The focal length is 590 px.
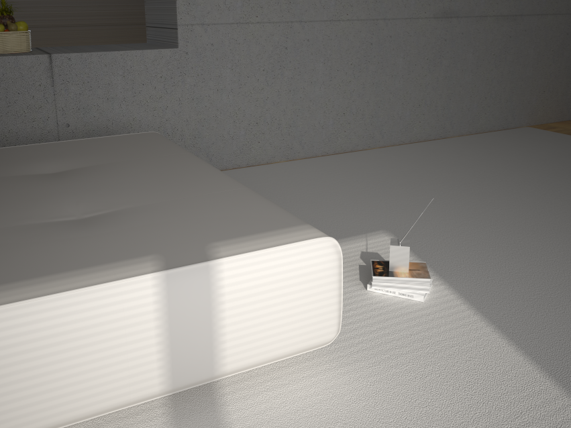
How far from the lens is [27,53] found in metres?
4.08

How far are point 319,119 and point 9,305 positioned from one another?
3.87m

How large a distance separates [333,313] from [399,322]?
1.68 feet

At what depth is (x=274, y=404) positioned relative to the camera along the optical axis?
82.4 inches

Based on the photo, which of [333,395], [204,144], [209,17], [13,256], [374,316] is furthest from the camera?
[204,144]

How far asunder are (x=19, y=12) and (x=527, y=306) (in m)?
7.12

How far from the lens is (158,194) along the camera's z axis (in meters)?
2.59

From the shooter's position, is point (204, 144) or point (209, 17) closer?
point (209, 17)

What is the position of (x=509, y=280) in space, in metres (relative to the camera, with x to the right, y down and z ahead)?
(1.09, 0.32, 2.98)

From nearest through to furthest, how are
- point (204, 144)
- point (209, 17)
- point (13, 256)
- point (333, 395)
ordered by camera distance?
point (13, 256)
point (333, 395)
point (209, 17)
point (204, 144)

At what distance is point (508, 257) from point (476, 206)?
0.84m

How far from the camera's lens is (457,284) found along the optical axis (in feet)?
9.66

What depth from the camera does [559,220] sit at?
12.4 feet

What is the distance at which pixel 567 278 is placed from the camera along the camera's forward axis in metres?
3.01

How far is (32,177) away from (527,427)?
236 centimetres

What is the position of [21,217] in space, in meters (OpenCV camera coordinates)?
(-1.05, 0.01, 2.33)

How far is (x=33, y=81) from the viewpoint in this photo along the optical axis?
3.98 m

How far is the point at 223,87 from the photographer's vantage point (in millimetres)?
4677

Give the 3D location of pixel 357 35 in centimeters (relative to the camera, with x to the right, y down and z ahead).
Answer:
(64, -158, 514)

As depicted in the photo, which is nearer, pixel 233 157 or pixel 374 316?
pixel 374 316

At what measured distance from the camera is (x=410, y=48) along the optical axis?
5.46 m

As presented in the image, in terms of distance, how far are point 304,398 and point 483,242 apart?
1.74m

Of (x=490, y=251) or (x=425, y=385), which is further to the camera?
(x=490, y=251)
